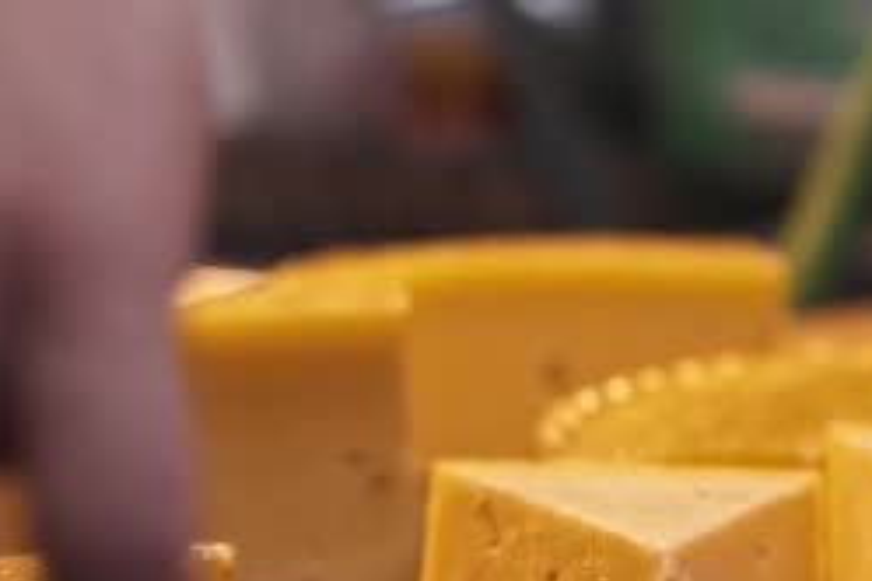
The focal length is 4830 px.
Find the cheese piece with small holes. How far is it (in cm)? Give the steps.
Position in the image: (558, 323)
Edges: (281, 271), (786, 281)
Apparent span = √((786 − 281)² + (281 − 271)²) = 505 px
Actual span ≈ 11.0 cm
Depth = focal length × actual span / apparent span = 4830 × 11.0 / 505 = 105.2 cm
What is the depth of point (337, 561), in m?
0.98
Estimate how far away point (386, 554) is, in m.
0.98
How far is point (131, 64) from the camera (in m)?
0.60
